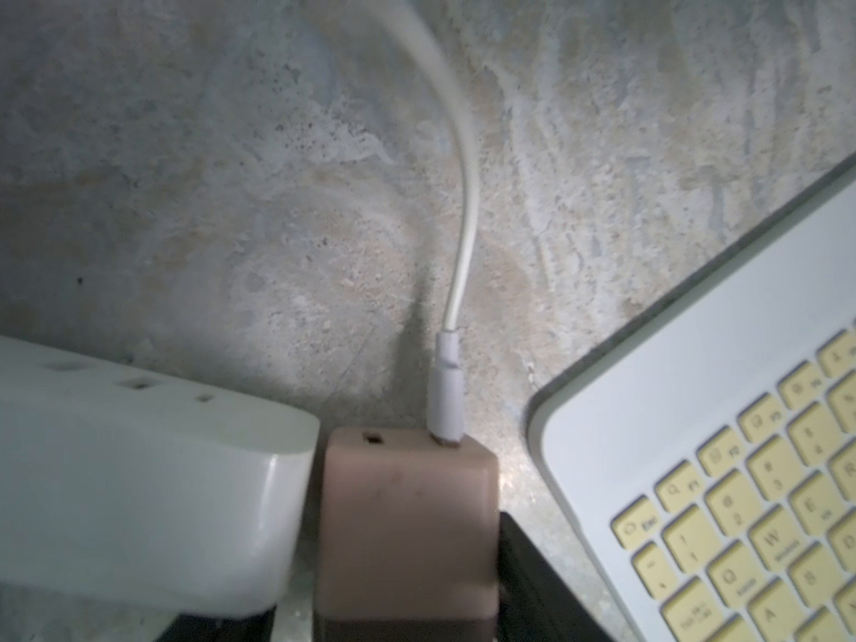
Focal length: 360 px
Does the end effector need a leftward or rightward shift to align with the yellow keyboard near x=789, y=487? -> right
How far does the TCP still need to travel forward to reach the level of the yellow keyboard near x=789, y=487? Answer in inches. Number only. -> 0.6
